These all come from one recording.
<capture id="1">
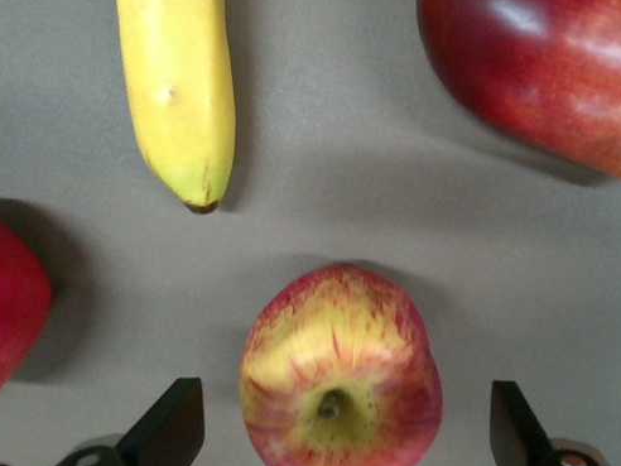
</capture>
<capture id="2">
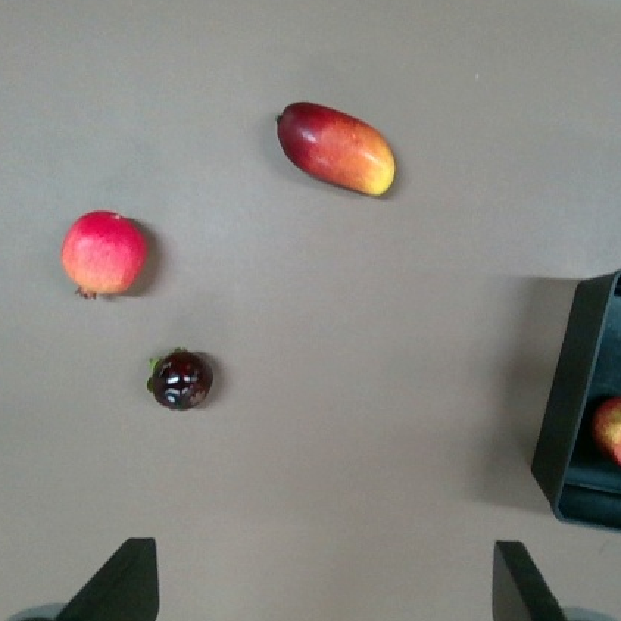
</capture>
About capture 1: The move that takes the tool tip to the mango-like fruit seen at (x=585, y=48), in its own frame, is 7.1 cm to the right, 11.4 cm up and 1.3 cm back.
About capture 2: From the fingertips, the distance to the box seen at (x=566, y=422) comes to 43.4 cm.
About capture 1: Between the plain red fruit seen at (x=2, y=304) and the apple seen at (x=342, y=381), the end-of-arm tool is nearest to the apple.
